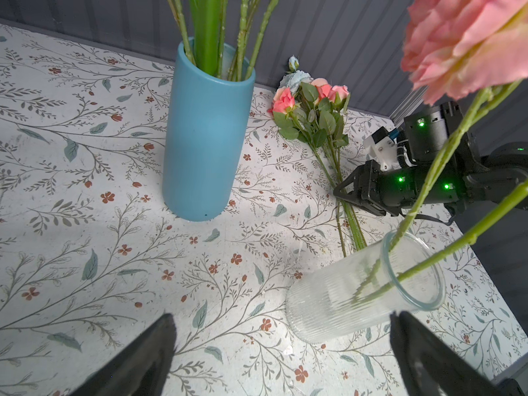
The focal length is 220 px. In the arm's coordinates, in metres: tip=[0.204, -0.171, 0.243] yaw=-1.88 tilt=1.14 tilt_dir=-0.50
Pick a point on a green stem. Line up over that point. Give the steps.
Green stem: at (250, 69)
Spot straight below the gripper: (208, 359)
Error right in the image ≈ -0.030 m (measured in the arm's xy plane; from this camera angle, the point appears right of the landing spot)
Error up in the image ≈ 0.207 m
Image right, in the arm's axes = (cos(yaw), sin(yaw)) = (cos(-1.88), sin(-1.88)) = (-0.304, -0.953)
Image up, in the arm's axes = (-sin(yaw), cos(yaw)) = (0.953, -0.304)
Move = error right × image right + error up × image up = -0.030 × (-0.304, -0.953) + 0.207 × (0.953, -0.304) = (0.206, -0.034) m
Goal = tip + move = (0.204, -0.171) + (0.206, -0.034) = (0.410, -0.205) m
Length of the move = √(0.206² + (-0.034)²) = 0.209 m
Lined up before moving (within 0.02 m)? 0.209 ≥ 0.02, so no
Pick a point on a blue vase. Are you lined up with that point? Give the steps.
Blue vase: at (210, 102)
Spot straight below the gripper: (208, 359)
Error right in the image ≈ -0.058 m
Error up in the image ≈ 0.171 m
Image right, in the arm's axes = (cos(yaw), sin(yaw)) = (cos(-1.88), sin(-1.88)) = (-0.304, -0.953)
Image up, in the arm's axes = (-sin(yaw), cos(yaw)) = (0.953, -0.304)
Move = error right × image right + error up × image up = -0.058 × (-0.304, -0.953) + 0.171 × (0.953, -0.304) = (0.181, 0.003) m
Goal = tip + move = (0.204, -0.171) + (0.181, 0.003) = (0.385, -0.168) m
Length of the move = √(0.181² + 0.003²) = 0.181 m
Lined up (within 0.02 m)? 0.181 ≥ 0.02, so no
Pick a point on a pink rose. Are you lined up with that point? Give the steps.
Pink rose: at (474, 44)
Spot straight below the gripper: (208, 359)
Error right in the image ≈ 0.041 m
Error up in the image ≈ 0.079 m
Image right, in the arm's axes = (cos(yaw), sin(yaw)) = (cos(-1.88), sin(-1.88)) = (-0.304, -0.953)
Image up, in the arm's axes = (-sin(yaw), cos(yaw)) = (0.953, -0.304)
Move = error right × image right + error up × image up = 0.041 × (-0.304, -0.953) + 0.079 × (0.953, -0.304) = (0.063, -0.063) m
Goal = tip + move = (0.204, -0.171) + (0.063, -0.063) = (0.267, -0.234) m
Length of the move = √(0.063² + (-0.063)²) = 0.089 m
Lined up (within 0.02 m)? 0.089 ≥ 0.02, so no
